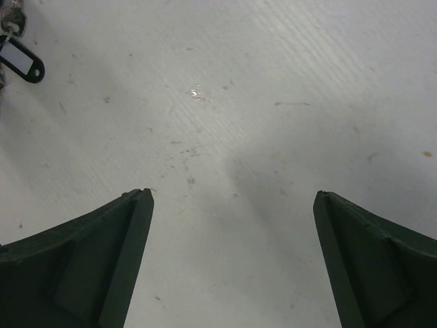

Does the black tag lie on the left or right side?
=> Left.
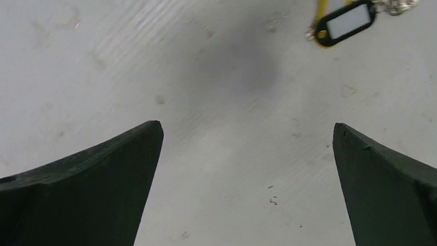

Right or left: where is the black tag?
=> Right.
